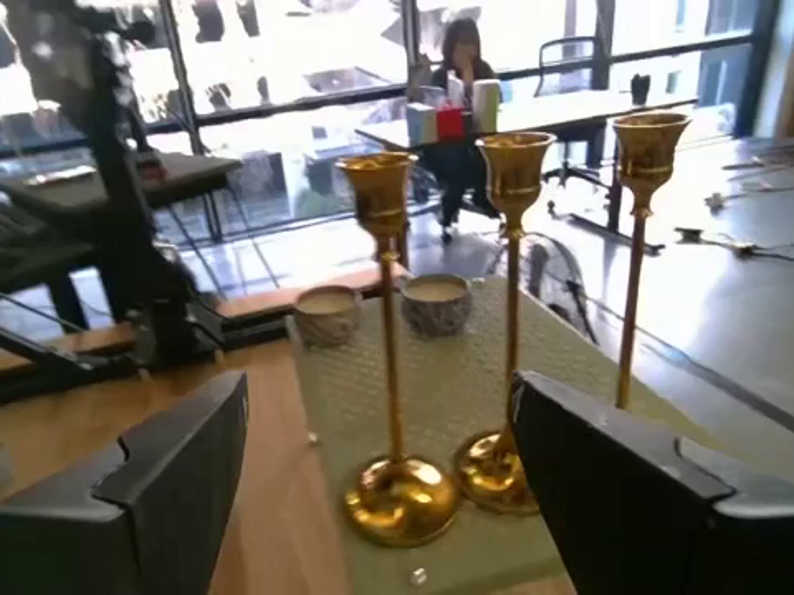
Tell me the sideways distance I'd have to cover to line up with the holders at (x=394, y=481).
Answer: right by 2.0 centimetres
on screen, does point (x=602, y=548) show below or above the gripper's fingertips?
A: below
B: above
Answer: A
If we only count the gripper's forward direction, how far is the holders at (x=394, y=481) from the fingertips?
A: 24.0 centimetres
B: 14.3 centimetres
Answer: B
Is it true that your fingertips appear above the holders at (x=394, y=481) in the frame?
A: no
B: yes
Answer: B
